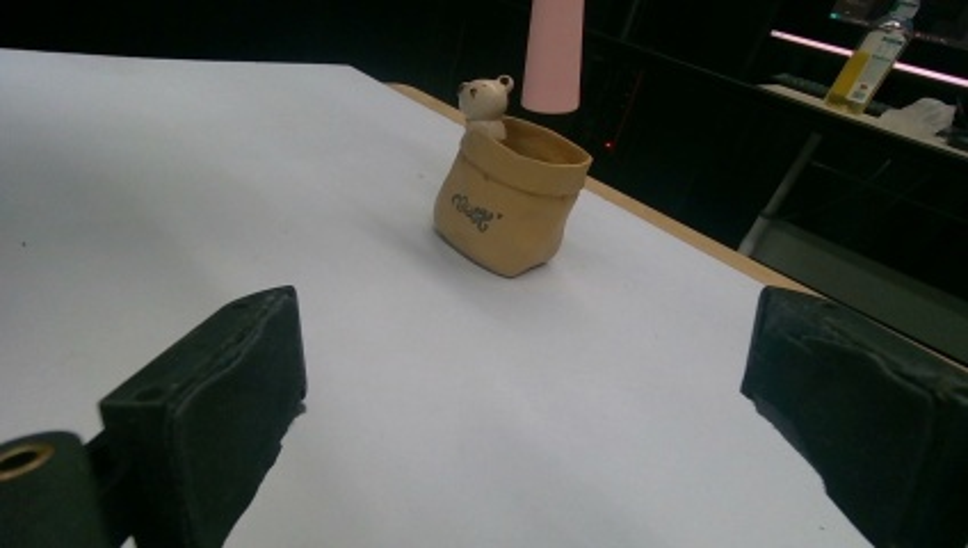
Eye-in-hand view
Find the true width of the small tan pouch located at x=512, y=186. 7.4 cm
